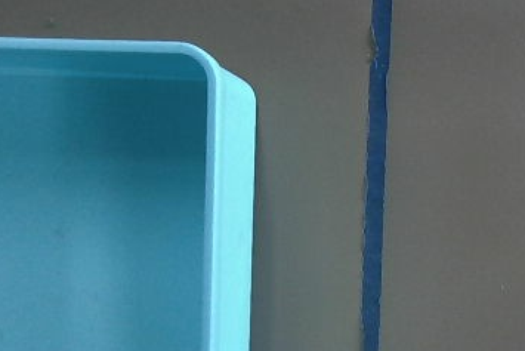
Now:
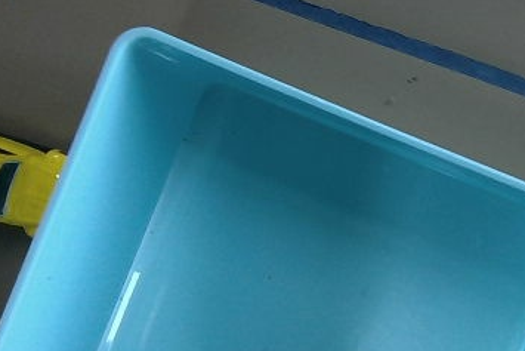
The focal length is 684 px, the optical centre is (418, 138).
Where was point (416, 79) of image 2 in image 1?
out of view
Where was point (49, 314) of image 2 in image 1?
out of view
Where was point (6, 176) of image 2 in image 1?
out of view
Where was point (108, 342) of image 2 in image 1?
out of view
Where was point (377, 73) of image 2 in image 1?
out of view
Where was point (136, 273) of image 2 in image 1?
out of view
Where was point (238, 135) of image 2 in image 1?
out of view
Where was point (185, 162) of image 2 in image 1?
out of view
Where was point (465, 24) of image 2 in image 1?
out of view
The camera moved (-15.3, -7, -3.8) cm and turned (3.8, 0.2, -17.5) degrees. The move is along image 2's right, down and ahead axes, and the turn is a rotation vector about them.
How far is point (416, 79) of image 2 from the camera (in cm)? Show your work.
Same point in image 1: out of view, so can't triangulate
Estimated depth ≈ 39.9 cm
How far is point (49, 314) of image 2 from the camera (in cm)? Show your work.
Same point in image 1: out of view, so can't triangulate
Estimated depth ≈ 31.7 cm
